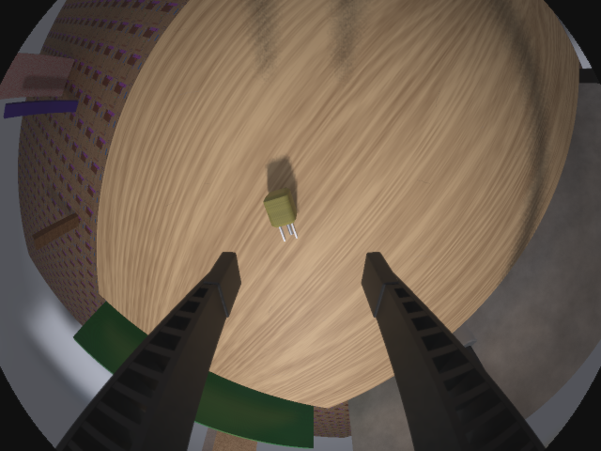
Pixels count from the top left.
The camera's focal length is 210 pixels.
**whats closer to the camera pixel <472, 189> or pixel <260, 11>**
Pixel <260, 11>.

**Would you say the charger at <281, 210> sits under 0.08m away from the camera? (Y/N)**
N.

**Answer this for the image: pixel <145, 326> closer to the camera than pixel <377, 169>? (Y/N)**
N.

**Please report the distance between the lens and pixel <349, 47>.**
0.153m.

